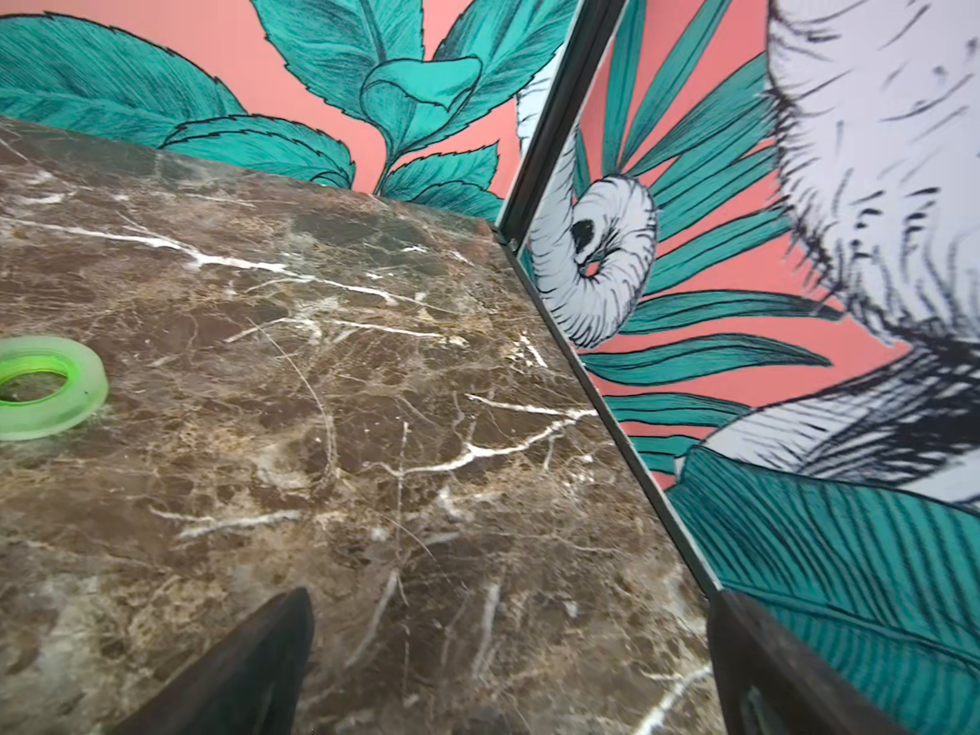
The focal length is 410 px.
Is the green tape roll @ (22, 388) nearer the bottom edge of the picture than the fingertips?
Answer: No
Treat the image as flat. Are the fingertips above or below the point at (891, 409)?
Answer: Below
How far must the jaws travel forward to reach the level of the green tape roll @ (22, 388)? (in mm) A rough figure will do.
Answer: About 114 millimetres
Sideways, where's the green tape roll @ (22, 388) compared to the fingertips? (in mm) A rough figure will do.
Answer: Left by 227 millimetres
